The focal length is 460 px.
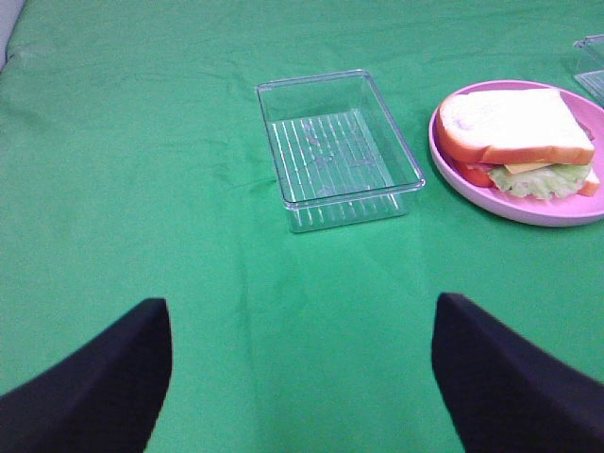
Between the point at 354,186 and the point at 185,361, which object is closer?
the point at 185,361

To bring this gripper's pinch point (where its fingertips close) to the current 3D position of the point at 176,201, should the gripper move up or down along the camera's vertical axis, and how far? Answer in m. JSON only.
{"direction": "up", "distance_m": 0.036}

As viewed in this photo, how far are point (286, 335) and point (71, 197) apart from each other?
269 mm

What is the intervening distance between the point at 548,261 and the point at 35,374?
1.442 feet

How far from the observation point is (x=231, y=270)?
0.420 metres

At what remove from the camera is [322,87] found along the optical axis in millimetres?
548

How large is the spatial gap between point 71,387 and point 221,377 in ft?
0.980

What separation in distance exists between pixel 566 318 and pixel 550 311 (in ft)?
0.041

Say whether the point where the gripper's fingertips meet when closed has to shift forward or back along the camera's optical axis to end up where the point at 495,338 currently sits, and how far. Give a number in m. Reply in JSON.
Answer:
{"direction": "back", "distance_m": 0.028}

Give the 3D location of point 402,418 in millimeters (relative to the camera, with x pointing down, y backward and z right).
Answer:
(153, -338, 74)

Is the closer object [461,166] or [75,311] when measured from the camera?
[75,311]

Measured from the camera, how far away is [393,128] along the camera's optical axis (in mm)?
475

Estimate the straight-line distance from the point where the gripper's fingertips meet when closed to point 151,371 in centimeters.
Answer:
3.7

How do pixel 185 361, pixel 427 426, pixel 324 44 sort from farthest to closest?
pixel 324 44
pixel 185 361
pixel 427 426

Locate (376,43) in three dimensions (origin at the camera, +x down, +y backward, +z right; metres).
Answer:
(-0.232, -0.670, 0.109)

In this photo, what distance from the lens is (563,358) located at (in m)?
0.366

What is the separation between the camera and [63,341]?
1.238 ft

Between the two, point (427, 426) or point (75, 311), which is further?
point (75, 311)

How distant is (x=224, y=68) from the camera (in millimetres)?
631

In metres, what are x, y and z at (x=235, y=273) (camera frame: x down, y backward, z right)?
(0.061, -0.418, -0.058)

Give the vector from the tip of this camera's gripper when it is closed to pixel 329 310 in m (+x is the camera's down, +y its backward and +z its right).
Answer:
(0.057, -0.272, 0.025)

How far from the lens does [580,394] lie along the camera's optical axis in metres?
0.074

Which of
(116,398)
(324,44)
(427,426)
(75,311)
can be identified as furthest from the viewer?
(324,44)

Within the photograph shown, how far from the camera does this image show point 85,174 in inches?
19.73

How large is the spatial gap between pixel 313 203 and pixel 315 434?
18.2cm

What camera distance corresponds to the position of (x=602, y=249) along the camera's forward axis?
43.3cm

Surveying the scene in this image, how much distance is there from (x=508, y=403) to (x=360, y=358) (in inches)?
11.61
